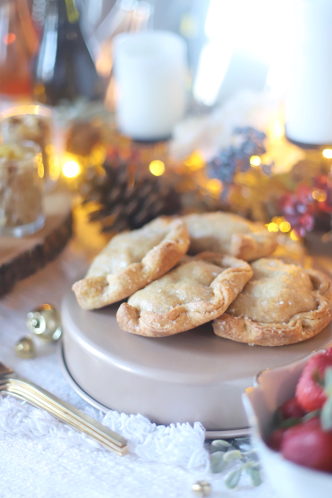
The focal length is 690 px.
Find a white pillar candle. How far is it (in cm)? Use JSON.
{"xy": [150, 82], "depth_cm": 70.2}
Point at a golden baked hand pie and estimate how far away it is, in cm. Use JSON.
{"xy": [185, 296], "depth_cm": 49.8}
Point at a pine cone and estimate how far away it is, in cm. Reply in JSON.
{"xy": [127, 196], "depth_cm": 67.6}
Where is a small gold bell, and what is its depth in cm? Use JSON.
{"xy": [45, 322], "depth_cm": 56.9}
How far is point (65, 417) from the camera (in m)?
0.497
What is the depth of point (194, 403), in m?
0.480
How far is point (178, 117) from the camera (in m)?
0.743
